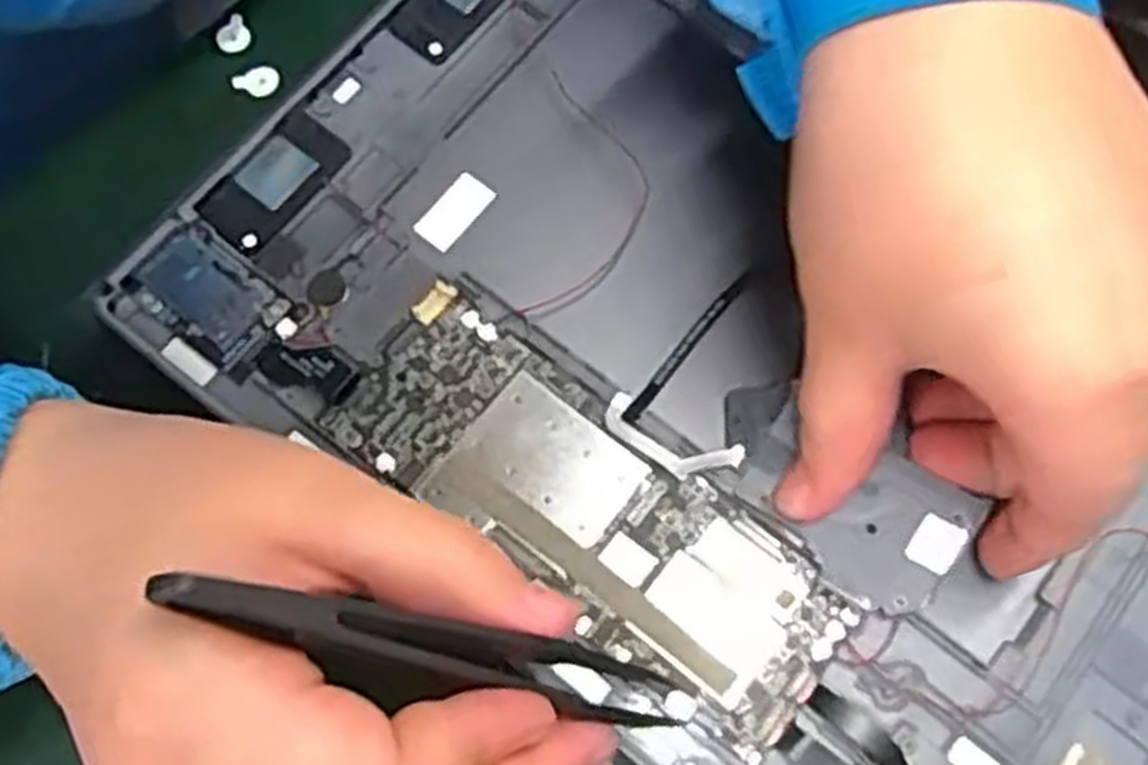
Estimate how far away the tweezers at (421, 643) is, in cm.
19.5
